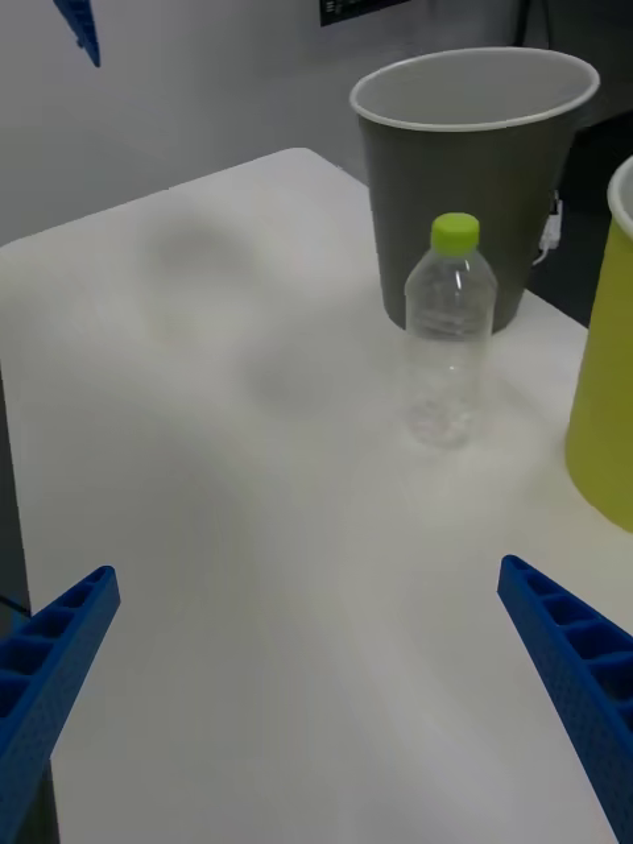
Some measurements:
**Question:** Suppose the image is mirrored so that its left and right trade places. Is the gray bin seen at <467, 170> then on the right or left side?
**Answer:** left

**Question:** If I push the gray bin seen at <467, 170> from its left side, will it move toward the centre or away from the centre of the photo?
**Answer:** away from the centre

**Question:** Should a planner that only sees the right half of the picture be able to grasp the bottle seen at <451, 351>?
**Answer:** yes

